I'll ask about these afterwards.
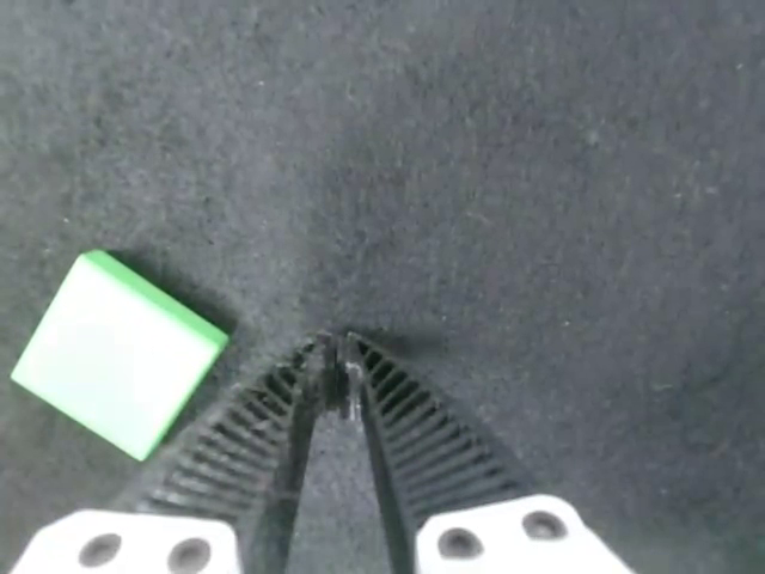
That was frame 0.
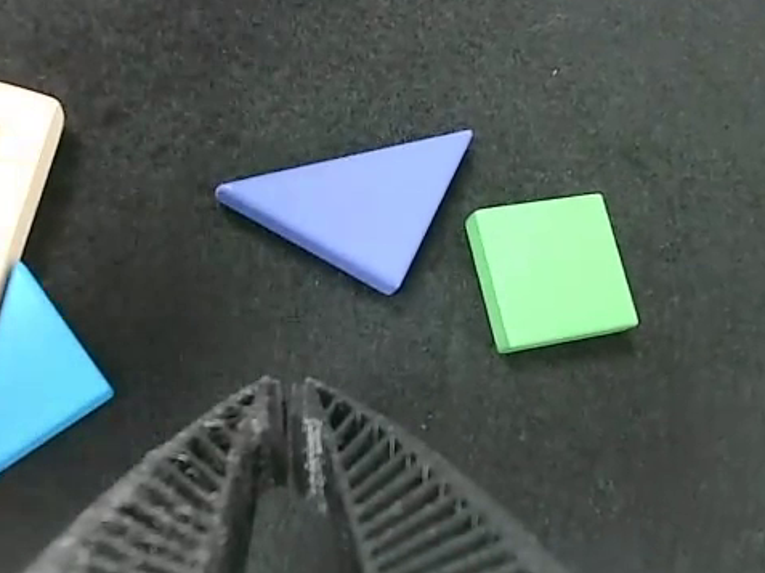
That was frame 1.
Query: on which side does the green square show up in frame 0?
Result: Left
